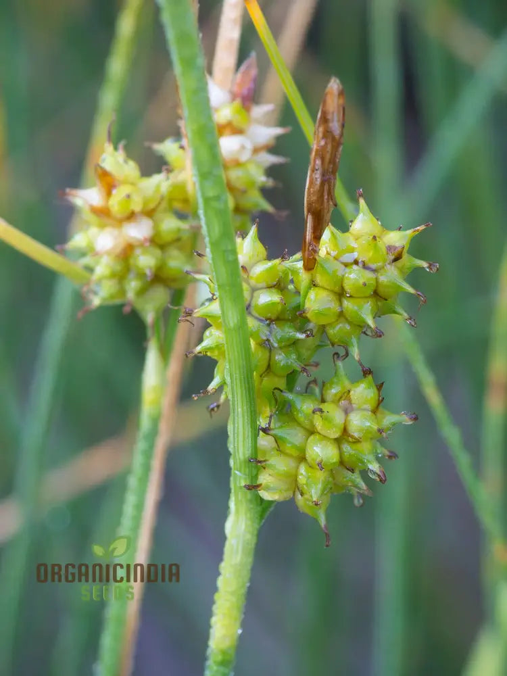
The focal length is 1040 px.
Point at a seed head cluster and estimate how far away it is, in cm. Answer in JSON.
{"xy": [290, 345], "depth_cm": 4.9}
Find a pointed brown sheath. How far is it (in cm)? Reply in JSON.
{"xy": [324, 170], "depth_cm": 4.8}
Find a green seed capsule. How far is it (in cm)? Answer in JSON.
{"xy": [314, 510], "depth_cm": 4.8}
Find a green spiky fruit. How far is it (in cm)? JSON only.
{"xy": [265, 323], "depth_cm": 4.8}
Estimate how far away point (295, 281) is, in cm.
4.9
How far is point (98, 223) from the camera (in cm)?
5.9
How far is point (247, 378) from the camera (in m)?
0.045
